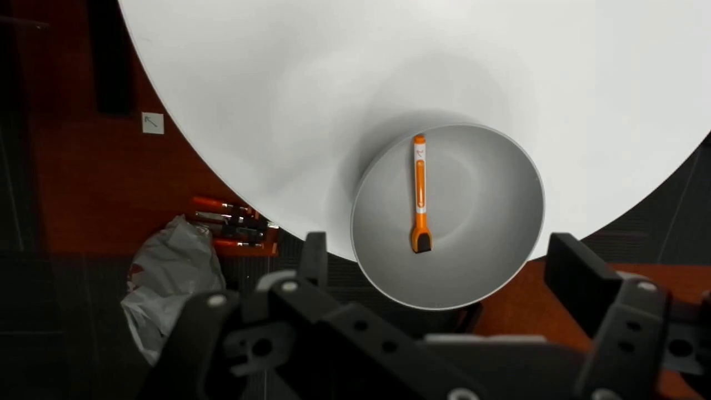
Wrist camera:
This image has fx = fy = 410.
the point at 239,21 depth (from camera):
33 centimeters
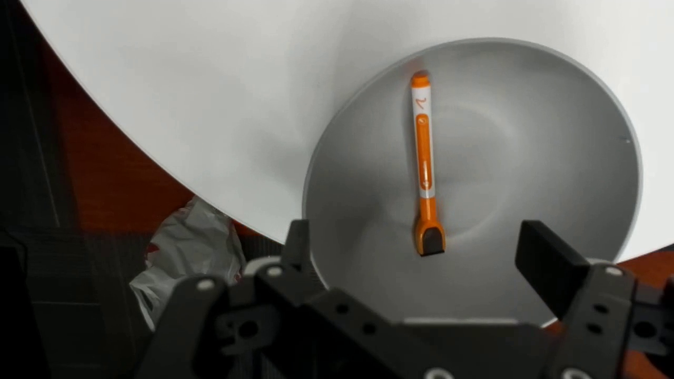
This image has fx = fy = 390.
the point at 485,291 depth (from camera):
25 centimeters
